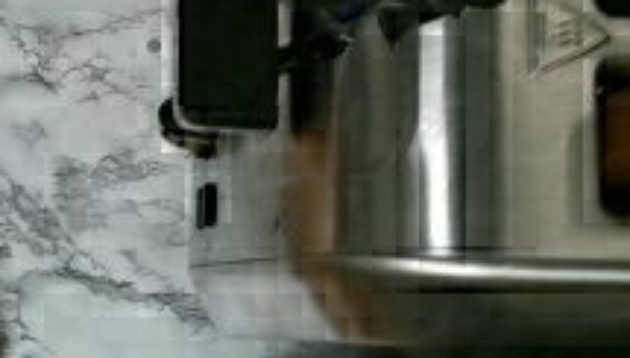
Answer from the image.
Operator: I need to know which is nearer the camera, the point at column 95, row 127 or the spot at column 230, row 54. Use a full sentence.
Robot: When the point at column 95, row 127 and the spot at column 230, row 54 are compared by distance to the camera, the closer is the spot at column 230, row 54.
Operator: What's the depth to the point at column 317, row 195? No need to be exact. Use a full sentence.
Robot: The camera is separated from the point at column 317, row 195 by 9 in.
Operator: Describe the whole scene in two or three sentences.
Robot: A shiny, silver metal object with a rounded edge fills much of the view, resting beside a white surface with grey marble-like veins. Dark parts, including a black rectangular piece, are visible near the top, and a dark opening with something brownish shows at the right edge. The picture is blurry and blocky, so fine details are hard to make out.
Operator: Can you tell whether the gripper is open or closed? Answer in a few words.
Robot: Can't tell from this view
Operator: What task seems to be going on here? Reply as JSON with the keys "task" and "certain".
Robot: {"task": "unclear; the camera is close to a shiny metal object beside a marble-patterned surface", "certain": false}
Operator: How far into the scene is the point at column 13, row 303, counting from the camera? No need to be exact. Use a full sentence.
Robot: The camera sees the point at column 13, row 303 at a depth of 14 in.
